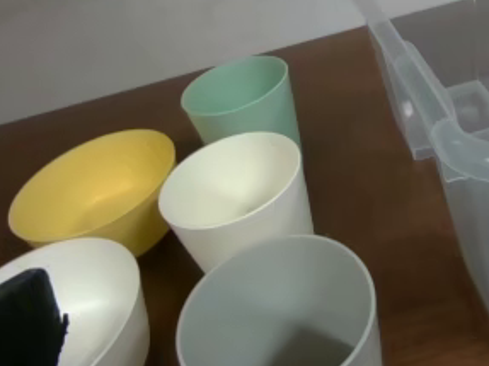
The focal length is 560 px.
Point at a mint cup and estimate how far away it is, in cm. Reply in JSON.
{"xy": [237, 114], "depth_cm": 34.1}
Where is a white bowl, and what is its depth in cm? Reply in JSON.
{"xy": [91, 264], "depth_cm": 32.7}
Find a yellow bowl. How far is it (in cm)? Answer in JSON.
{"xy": [86, 196], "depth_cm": 43.0}
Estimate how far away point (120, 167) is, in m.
0.44
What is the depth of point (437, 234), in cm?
33.5
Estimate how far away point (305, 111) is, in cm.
49.5
